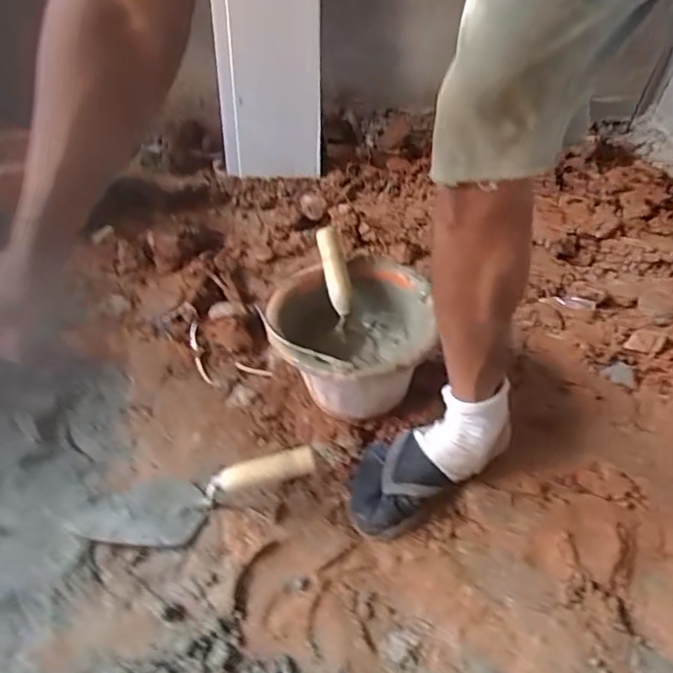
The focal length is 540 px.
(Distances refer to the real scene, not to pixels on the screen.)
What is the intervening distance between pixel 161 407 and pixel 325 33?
90.1cm

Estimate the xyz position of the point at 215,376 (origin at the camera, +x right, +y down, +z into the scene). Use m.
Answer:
(-0.193, 0.064, 0.873)

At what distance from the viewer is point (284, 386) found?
870mm

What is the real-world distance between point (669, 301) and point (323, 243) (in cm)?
74.3

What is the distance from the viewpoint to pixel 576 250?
1.20 meters

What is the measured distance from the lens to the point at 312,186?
138.2 cm

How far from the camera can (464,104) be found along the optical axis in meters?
0.45

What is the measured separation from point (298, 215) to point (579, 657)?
0.94 m

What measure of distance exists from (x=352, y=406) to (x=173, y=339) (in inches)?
13.88

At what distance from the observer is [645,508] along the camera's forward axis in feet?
2.43

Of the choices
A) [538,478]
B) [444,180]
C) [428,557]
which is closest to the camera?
[444,180]

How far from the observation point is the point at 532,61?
0.43m

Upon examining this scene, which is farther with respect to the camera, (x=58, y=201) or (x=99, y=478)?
(x=99, y=478)

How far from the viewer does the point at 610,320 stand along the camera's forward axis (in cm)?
105.3

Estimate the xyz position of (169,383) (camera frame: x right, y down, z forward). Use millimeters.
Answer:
(-260, 72, 851)

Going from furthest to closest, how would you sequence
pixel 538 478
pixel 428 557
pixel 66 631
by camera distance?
pixel 538 478 → pixel 428 557 → pixel 66 631

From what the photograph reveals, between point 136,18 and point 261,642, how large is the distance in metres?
0.58

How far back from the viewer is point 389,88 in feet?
5.14

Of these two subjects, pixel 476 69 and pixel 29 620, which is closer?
pixel 476 69

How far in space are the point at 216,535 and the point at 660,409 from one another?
0.71 metres

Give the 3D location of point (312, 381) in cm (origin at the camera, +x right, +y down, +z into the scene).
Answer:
(-3.4, 6.4, 77.0)

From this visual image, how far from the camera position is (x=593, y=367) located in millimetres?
932

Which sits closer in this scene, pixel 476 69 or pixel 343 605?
pixel 476 69
